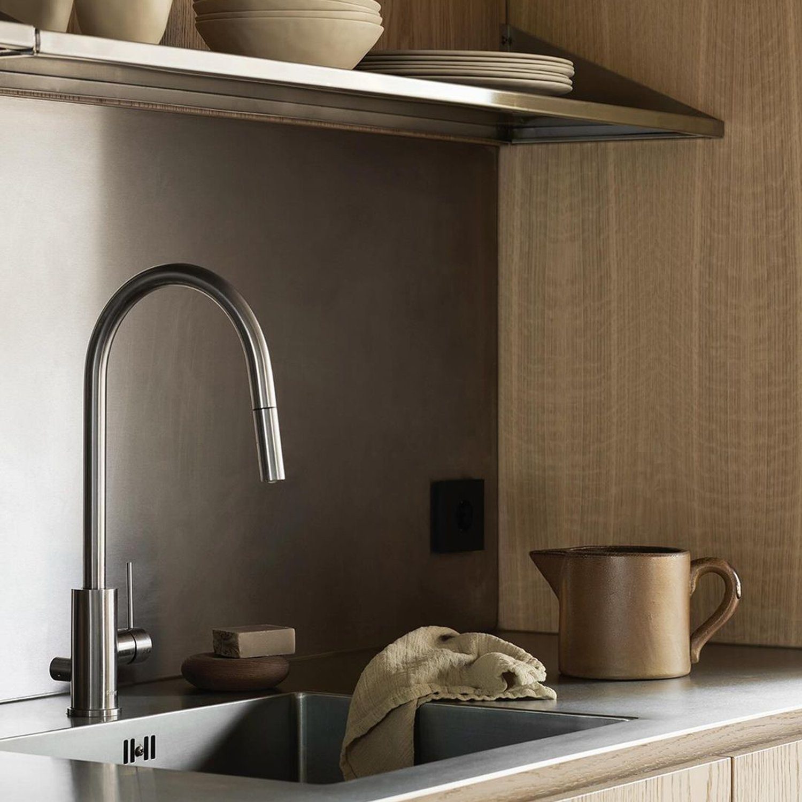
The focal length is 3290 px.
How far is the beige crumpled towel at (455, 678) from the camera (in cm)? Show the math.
Edges: (339, 762), (545, 667)
Physical size ~ 21.4 cm
Size in the image = sqrt((545 - 339)**2 + (762 - 667)**2) = 227 px
Distance = focal length * physical size / size in the image = 3290 * 21.4 / 227 = 310.2 cm
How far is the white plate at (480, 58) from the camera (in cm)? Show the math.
Edges: (364, 58), (570, 60)
Physical size ~ 20.2 cm
Size in the image = sqrt((570 - 364)**2 + (60 - 58)**2) = 206 px
Distance = focal length * physical size / size in the image = 3290 * 20.2 / 206 = 322.6 cm
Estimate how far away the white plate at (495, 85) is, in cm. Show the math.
Edges: (398, 76), (572, 86)
Physical size ~ 17.3 cm
Size in the image = sqrt((572 - 398)**2 + (86 - 76)**2) = 174 px
Distance = focal length * physical size / size in the image = 3290 * 17.3 / 174 = 327.1 cm
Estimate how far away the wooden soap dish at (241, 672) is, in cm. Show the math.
Edges: (181, 670), (287, 676)
Physical size ~ 10.3 cm
Size in the image = sqrt((287 - 181)**2 + (676 - 670)**2) = 106 px
Distance = focal length * physical size / size in the image = 3290 * 10.3 / 106 = 319.7 cm
